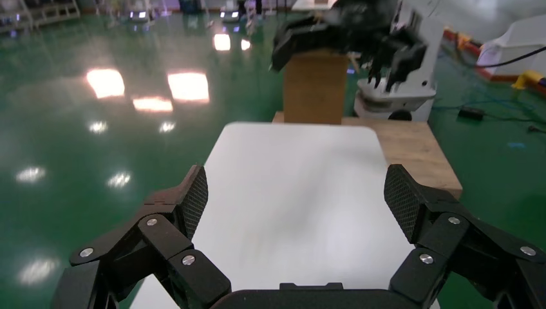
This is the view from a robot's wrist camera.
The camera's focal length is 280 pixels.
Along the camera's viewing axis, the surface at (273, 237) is 425mm out.
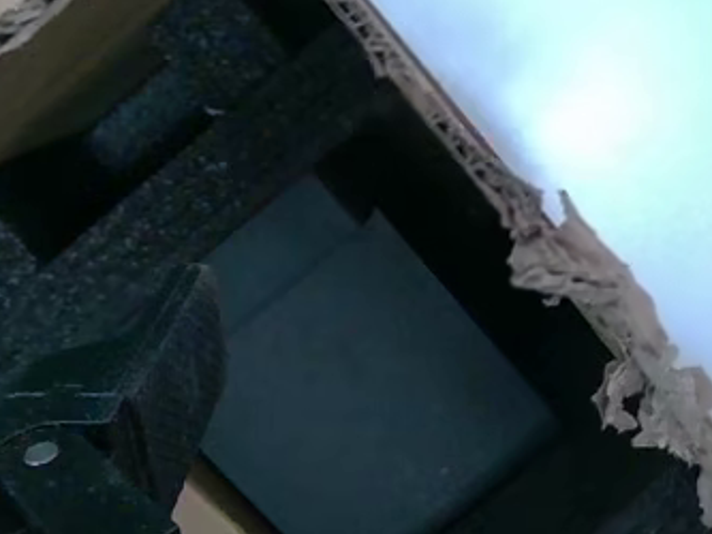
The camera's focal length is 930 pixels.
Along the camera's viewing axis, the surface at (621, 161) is 406mm out.
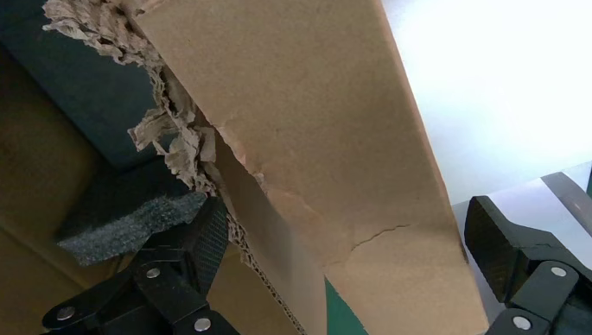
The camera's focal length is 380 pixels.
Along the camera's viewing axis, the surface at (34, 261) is 357mm out.
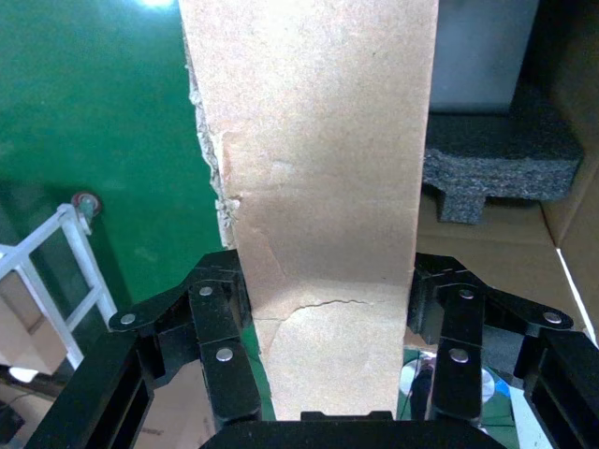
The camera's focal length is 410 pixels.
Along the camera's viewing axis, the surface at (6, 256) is 1178mm out.
